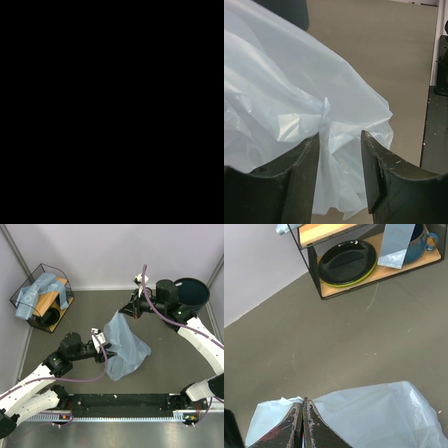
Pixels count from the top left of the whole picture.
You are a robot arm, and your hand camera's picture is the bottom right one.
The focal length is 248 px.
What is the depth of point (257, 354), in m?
0.648
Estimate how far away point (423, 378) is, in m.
0.469
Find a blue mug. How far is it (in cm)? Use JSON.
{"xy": [421, 237], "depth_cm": 52.2}
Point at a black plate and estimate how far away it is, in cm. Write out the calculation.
Location: (347, 261)
Edge pixels: (318, 271), (376, 255)
Apparent size = √((376 − 318)² + (271 − 255)²) = 60 px
Physical size ≈ 14.7 cm
Depth = focal length × physical size / apparent size = 248 × 14.7 / 60 = 60.8 cm
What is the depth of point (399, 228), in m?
0.488
